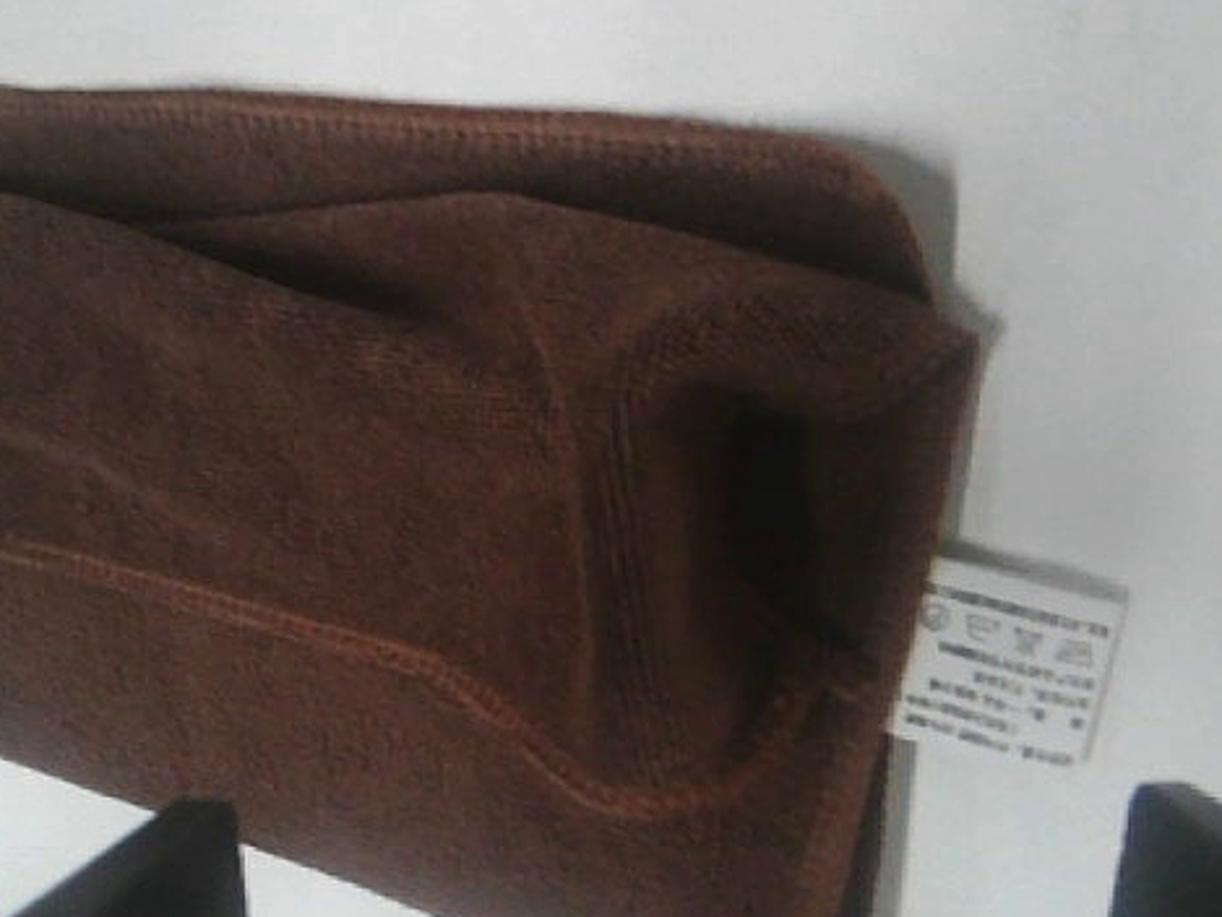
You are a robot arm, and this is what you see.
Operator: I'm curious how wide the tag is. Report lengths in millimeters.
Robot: 25
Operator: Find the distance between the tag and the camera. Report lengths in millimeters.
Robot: 176
